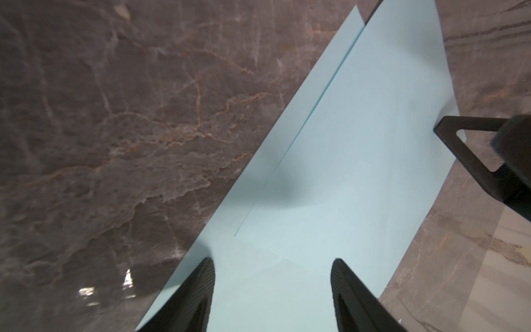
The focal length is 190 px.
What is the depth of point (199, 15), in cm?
6.9
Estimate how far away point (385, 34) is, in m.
0.11
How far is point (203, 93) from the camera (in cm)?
7.6
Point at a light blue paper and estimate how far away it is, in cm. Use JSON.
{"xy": [347, 197], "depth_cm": 13.2}
